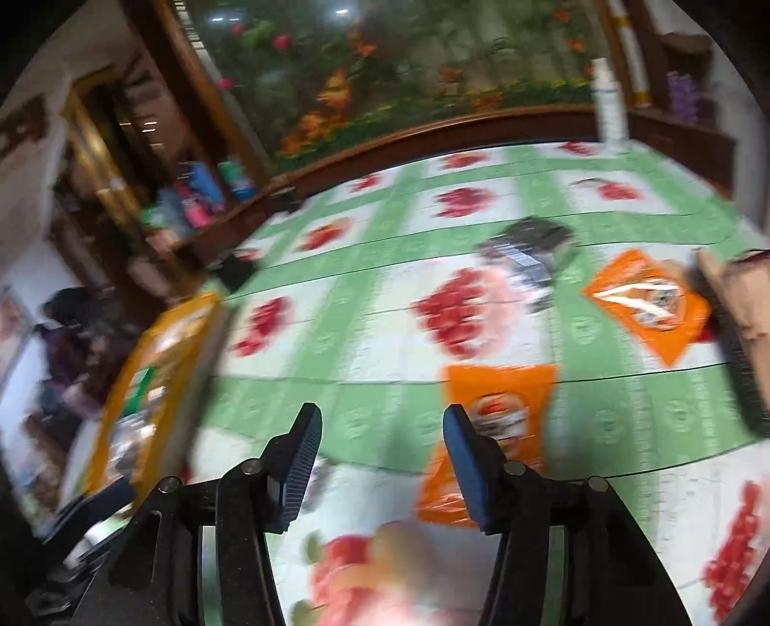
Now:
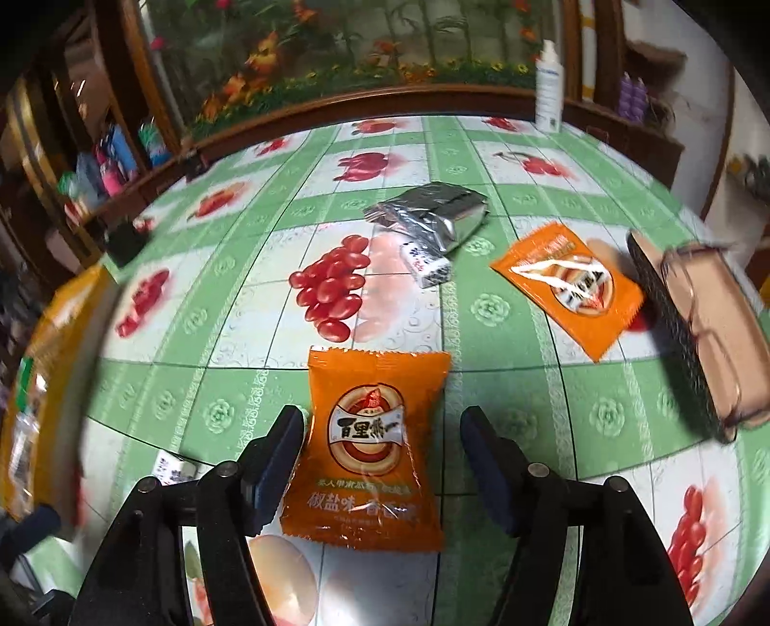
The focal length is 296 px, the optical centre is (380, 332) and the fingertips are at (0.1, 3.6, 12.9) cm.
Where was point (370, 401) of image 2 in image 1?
[496, 405]
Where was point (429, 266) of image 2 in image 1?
[534, 294]
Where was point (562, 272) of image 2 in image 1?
[641, 293]
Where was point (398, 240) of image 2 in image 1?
[506, 272]
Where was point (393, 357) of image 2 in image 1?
[514, 370]
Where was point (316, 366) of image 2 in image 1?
[448, 379]
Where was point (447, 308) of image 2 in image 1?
[550, 330]
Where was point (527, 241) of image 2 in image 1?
[612, 267]
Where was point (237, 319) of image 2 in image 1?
[366, 341]
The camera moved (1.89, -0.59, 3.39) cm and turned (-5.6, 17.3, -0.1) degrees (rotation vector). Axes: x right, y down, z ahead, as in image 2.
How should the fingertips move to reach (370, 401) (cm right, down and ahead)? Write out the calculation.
In image 1: (496, 405)
Lens distortion: too large to triangulate
Depth ≈ 12.4 cm
Right of the camera = (x - centre x) · depth / focal length = (370 - 380) · 12.4 / 296 = -0.4 cm
Down from the camera = (y - centre y) · depth / focal length = (401 - 332) · 12.4 / 296 = 2.9 cm
Offset = (right, down, depth) - fingertips = (-0.4, 2.9, 12.4) - (0.1, 3.6, 12.9) = (-0.5, -0.7, -0.5) cm
Between the fingers? yes
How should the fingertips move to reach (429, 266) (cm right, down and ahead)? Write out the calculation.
In image 1: (534, 294)
Lens distortion: too large to triangulate
Depth ≈ 16.7 cm
Right of the camera ≈ 2.9 cm
Down from the camera ≈ -3.8 cm
Offset = (right, down, depth) - fingertips = (2.9, -3.8, 16.7) - (0.1, 3.6, 12.9) = (2.8, -7.4, 3.8) cm
Between the fingers? no
